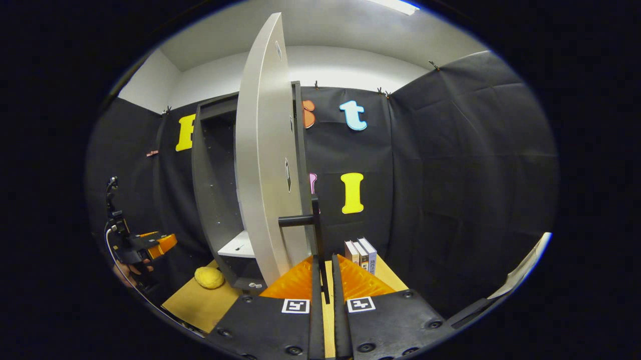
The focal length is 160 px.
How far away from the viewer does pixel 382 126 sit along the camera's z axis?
1.087 m

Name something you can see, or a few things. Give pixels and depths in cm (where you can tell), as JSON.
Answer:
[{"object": "door", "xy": [263, 175]}, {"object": "coaster", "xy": [209, 277], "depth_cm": 53.5}]

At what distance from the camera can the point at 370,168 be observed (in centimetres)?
108.7

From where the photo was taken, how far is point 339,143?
103.9cm

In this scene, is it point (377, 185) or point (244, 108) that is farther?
point (377, 185)

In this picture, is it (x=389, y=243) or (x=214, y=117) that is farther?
(x=389, y=243)

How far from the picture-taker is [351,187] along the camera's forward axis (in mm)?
1072

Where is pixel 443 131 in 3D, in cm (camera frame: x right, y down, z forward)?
(65.2, -31.7, 64.7)

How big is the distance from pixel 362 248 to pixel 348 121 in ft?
2.930

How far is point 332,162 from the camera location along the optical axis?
1039 millimetres

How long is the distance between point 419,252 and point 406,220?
0.277 meters

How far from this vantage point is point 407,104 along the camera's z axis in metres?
0.876

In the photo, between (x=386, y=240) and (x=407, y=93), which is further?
(x=386, y=240)

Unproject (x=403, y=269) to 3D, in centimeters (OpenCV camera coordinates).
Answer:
(60.7, 72.2, 94.1)

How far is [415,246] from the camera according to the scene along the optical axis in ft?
2.856

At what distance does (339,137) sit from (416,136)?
514 millimetres

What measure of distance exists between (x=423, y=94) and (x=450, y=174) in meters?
0.580

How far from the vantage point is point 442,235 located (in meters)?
0.670
